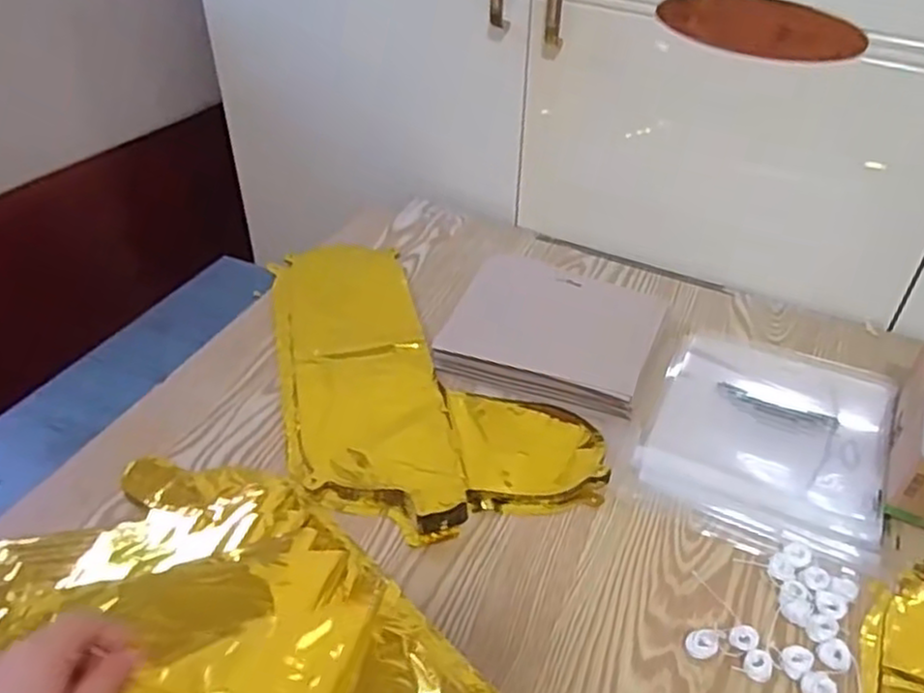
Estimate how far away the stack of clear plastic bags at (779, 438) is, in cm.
65.5
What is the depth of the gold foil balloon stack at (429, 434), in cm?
67.5
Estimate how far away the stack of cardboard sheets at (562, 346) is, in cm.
71.9
